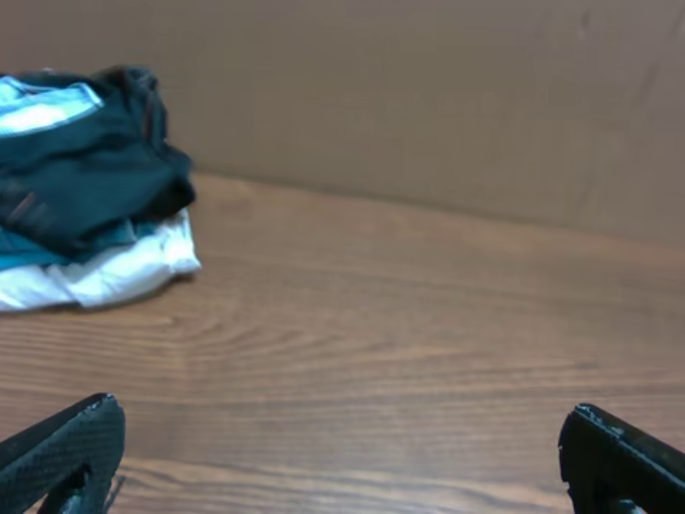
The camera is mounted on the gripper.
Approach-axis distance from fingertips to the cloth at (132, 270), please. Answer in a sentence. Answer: Measured along the approach axis, the fingertips are short of the cloth at (132, 270) by 9.8 inches.
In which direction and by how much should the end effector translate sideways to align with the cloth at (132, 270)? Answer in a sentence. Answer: Compared with the fingertips, the cloth at (132, 270) sits off to the side by 6.6 inches to the left.
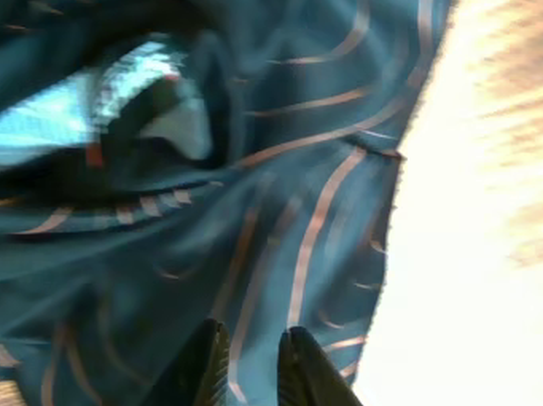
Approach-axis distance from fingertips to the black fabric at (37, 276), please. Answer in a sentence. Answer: Measured along the approach axis, the fingertips are short of the black fabric at (37, 276) by 3.4 inches.
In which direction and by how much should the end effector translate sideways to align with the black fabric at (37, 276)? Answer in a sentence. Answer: Compared with the fingertips, the black fabric at (37, 276) sits off to the side by 3.3 inches to the left.
